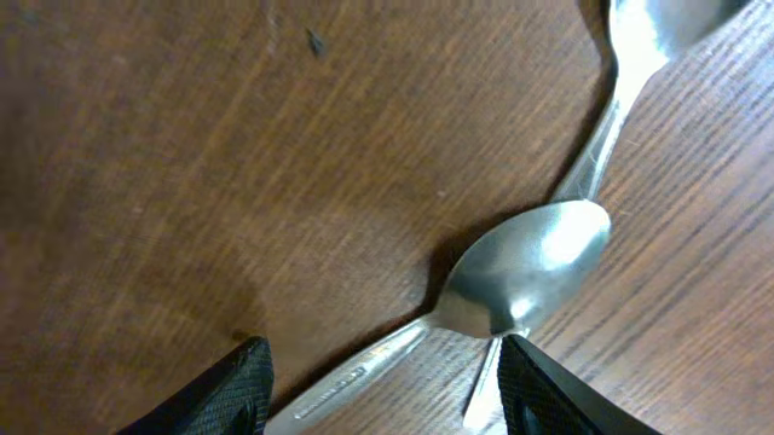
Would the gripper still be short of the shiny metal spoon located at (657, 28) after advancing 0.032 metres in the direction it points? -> Nope.
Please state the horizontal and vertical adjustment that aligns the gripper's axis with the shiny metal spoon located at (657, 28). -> Right: 2.2 inches and up: 2.8 inches.
